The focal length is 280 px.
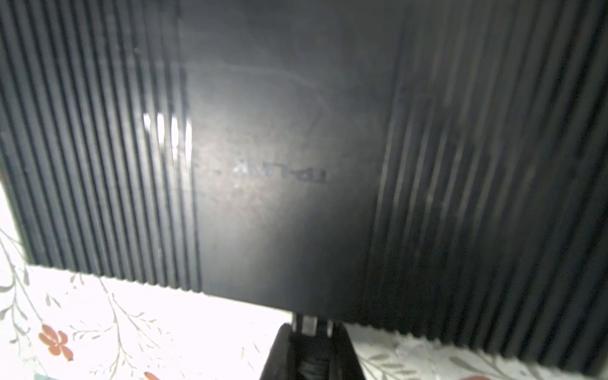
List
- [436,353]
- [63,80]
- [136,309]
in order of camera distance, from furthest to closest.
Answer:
[136,309] → [436,353] → [63,80]

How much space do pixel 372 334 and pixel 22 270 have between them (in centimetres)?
14.6

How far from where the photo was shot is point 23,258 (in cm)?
12.0

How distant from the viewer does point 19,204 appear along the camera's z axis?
0.072 m

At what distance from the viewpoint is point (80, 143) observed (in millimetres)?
65

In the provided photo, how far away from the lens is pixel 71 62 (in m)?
0.061

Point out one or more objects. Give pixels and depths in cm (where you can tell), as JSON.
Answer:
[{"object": "plug", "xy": [312, 361], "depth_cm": 8.1}, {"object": "switch box", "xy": [296, 133]}]

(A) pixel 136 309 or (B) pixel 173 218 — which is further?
(A) pixel 136 309

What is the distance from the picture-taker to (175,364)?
122 millimetres

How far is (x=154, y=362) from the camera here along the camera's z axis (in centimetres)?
12.4

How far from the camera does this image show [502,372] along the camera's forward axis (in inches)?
3.59

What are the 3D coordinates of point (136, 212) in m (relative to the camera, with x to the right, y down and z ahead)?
(-0.039, 0.005, 0.066)

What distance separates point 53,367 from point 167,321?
76 millimetres

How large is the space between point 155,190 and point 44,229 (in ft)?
0.110

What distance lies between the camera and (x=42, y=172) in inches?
2.69

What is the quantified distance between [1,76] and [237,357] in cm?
10.8

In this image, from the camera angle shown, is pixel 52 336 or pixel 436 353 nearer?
pixel 436 353

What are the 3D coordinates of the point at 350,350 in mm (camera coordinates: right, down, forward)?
(13, 43, 81)
